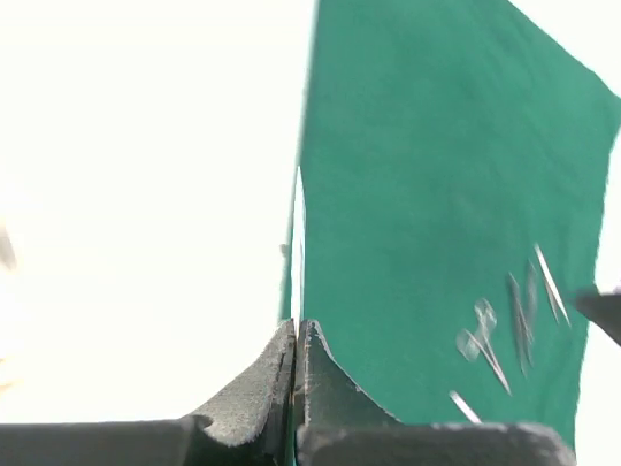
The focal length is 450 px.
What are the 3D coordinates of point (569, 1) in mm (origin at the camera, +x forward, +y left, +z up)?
(547, -320, 285)

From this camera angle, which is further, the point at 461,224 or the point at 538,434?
the point at 461,224

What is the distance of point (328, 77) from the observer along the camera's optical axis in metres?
0.325

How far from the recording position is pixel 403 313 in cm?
39.6

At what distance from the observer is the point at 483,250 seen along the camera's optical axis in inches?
18.45

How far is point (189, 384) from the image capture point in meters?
0.278

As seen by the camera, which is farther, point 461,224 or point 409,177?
point 461,224

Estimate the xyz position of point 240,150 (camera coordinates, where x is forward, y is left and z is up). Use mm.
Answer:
(290, 44, 53)

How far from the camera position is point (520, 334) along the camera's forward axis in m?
0.535

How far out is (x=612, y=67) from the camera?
0.642 metres

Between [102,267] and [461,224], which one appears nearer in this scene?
[102,267]

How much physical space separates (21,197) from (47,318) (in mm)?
61

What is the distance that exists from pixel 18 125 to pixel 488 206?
0.410 meters

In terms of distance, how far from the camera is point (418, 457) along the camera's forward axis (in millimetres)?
31

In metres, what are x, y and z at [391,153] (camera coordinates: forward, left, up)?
(0.371, -0.067, 0.065)

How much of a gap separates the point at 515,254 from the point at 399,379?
22.0 centimetres

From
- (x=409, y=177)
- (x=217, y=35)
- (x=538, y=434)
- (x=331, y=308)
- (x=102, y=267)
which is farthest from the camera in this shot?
(x=409, y=177)

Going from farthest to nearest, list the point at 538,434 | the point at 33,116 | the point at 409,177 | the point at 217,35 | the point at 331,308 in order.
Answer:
1. the point at 409,177
2. the point at 331,308
3. the point at 217,35
4. the point at 33,116
5. the point at 538,434

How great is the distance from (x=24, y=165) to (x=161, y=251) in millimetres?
80

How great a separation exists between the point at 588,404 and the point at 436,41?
2.124 ft

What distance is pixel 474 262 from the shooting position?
1.508ft

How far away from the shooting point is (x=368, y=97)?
1.149ft

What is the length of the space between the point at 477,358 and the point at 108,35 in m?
0.446
